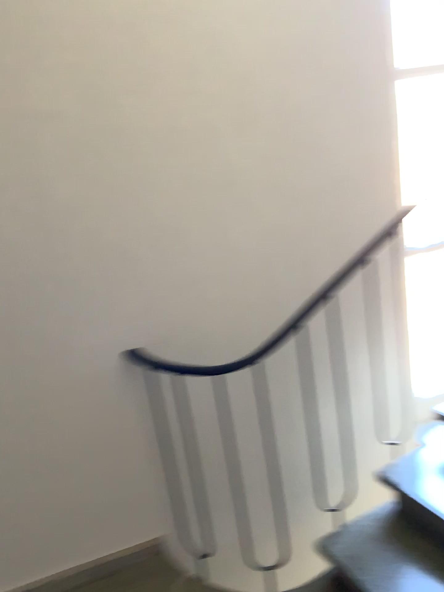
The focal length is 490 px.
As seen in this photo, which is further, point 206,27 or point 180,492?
point 180,492

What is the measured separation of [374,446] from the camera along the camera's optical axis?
2.39 m

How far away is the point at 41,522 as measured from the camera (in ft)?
6.33

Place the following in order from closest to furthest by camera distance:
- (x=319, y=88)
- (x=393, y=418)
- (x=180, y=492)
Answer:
(x=319, y=88) → (x=180, y=492) → (x=393, y=418)

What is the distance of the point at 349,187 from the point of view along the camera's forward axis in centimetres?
208

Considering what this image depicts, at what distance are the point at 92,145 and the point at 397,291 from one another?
1.48m

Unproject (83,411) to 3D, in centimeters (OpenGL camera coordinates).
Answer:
(-53, -47, -189)

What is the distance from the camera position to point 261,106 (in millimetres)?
1872

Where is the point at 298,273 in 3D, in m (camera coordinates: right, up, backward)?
(0.33, 0.07, -2.08)

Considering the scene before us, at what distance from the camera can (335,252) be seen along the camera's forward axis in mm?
2115

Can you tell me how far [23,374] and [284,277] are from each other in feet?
3.54

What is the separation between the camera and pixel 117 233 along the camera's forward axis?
180cm

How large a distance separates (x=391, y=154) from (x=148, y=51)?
110cm

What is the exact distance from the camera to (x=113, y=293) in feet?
6.04

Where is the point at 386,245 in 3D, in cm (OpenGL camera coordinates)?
(74, 20, -221)

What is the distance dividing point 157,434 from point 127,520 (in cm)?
39

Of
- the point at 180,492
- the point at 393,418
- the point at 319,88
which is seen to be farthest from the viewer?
the point at 393,418

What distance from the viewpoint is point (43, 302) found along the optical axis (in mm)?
1764

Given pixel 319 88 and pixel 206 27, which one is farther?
pixel 319 88

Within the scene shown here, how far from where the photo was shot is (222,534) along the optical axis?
7.32 feet

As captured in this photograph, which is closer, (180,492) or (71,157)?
(71,157)

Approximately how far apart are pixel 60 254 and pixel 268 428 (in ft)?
3.85

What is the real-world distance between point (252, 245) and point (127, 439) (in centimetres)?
93
